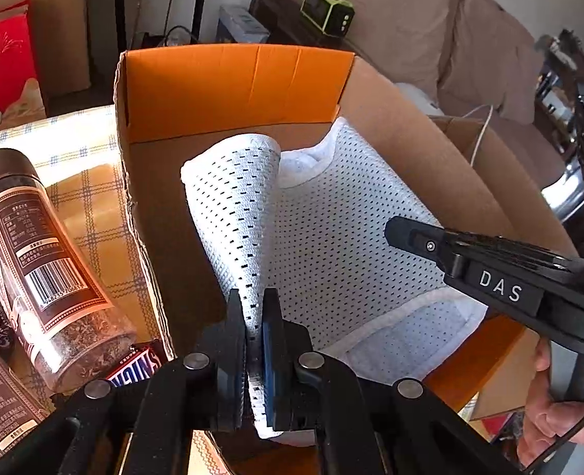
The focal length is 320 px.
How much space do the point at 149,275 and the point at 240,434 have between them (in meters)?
0.120

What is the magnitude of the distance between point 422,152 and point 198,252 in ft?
0.729

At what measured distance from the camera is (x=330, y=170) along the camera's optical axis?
0.214 meters

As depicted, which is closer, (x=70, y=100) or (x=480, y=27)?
(x=70, y=100)

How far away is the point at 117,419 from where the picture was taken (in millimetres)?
60

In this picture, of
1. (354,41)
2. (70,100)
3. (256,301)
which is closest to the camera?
(256,301)

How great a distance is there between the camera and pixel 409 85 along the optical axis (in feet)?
2.474

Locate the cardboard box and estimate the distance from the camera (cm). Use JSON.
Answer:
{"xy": [234, 85], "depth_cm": 26.1}

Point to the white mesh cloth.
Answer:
[336,235]

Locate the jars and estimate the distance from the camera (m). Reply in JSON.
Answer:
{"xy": [42, 256], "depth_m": 0.127}

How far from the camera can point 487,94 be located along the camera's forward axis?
1176mm

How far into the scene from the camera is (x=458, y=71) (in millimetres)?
1038

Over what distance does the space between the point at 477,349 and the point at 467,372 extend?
0.114 ft

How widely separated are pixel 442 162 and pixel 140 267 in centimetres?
26.9

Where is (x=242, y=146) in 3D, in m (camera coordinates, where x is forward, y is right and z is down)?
(0.129, -0.020, -0.038)

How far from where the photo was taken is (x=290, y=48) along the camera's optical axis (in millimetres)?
257

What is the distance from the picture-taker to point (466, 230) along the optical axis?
0.852ft

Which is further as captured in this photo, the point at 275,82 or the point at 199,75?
the point at 275,82

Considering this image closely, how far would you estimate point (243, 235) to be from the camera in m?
0.109

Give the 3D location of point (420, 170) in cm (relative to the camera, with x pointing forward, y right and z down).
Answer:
(28.7, 12.6, -6.2)
